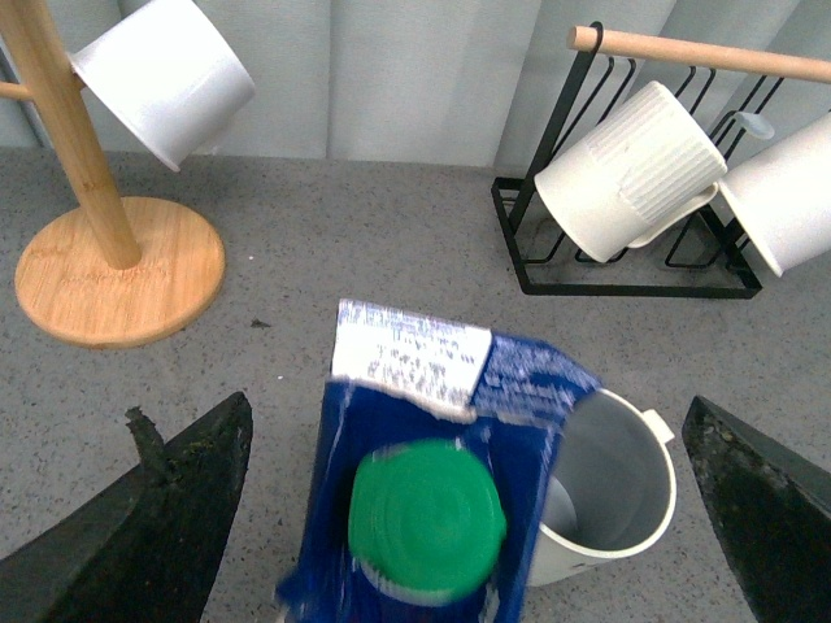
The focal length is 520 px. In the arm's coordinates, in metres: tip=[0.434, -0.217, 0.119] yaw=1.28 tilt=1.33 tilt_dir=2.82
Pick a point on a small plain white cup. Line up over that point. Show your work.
Small plain white cup: at (161, 72)
Spot straight below the gripper: (454, 446)
Offset right in the picture ~ -0.135 m
Offset up in the picture ~ 0.207 m
Picture right, in the arm's axes = (cos(yaw), sin(yaw)) = (cos(1.28), sin(1.28)) = (0.287, 0.958)
Picture up, in the arm's axes = (-sin(yaw), cos(yaw)) = (-0.958, 0.287)
Move = offset right * picture right + offset up * picture up = -0.135 * (0.287, 0.958) + 0.207 * (-0.958, 0.287) = (-0.237, -0.070) m
New position = tip + move = (0.434, -0.217) + (-0.237, -0.070) = (0.197, -0.287) m
Distance to move = sqrt((-0.237)**2 + (-0.070)**2) = 0.247 m
Lined up already (within 0.02 m)? 0.247 >= 0.02, so no
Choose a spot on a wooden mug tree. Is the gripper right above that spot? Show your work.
Wooden mug tree: at (96, 245)
Spot straight below the gripper: (454, 446)
Offset right in the picture ~ -0.209 m
Offset up in the picture ~ 0.232 m
Picture right, in the arm's axes = (cos(yaw), sin(yaw)) = (cos(1.28), sin(1.28)) = (0.287, 0.958)
Picture up, in the arm's axes = (-sin(yaw), cos(yaw)) = (-0.958, 0.287)
Move = offset right * picture right + offset up * picture up = -0.209 * (0.287, 0.958) + 0.232 * (-0.958, 0.287) = (-0.282, -0.134) m
New position = tip + move = (0.434, -0.217) + (-0.282, -0.134) = (0.152, -0.351) m
Distance to move = sqrt((-0.282)**2 + (-0.134)**2) = 0.312 m
Lined up (within 0.02 m)? 0.312 >= 0.02, so no
